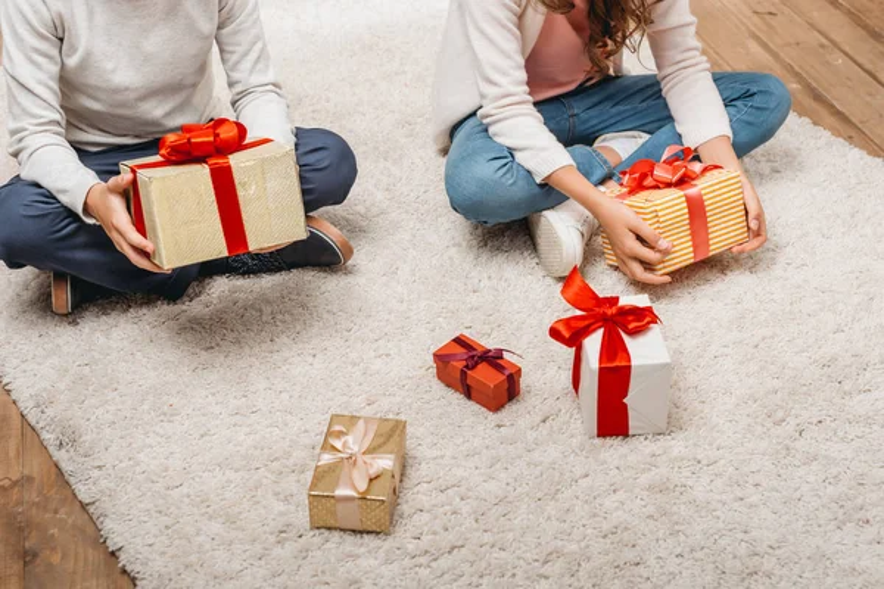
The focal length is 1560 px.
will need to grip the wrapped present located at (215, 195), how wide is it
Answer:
0.8 ft
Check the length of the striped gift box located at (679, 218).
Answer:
0.7 ft
